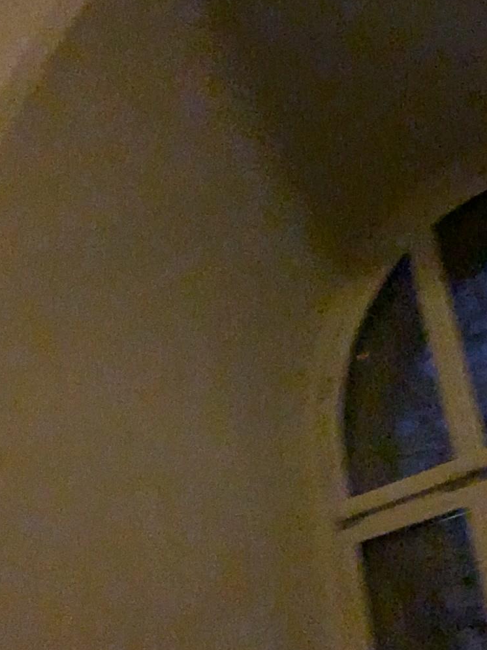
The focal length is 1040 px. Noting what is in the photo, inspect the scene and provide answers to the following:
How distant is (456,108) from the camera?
350 cm

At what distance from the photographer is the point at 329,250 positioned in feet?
12.6

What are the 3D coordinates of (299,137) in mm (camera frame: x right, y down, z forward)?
(192, -635, 3521)

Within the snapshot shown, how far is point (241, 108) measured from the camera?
339 cm

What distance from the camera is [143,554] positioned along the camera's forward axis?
3.15 m

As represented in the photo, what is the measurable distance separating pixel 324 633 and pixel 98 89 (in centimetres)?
186

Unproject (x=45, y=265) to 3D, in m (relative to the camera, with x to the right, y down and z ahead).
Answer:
(-0.61, -0.18, 3.23)

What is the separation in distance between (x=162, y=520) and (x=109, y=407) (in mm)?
386

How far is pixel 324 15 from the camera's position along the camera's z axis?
318 centimetres

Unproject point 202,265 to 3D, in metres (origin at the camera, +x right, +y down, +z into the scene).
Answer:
(-0.14, -0.20, 3.58)

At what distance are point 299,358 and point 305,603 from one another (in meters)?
0.90

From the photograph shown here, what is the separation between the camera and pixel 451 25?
316 cm

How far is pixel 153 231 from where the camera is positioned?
11.3ft

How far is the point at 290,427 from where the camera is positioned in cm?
380

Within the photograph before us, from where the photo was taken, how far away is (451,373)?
132 inches
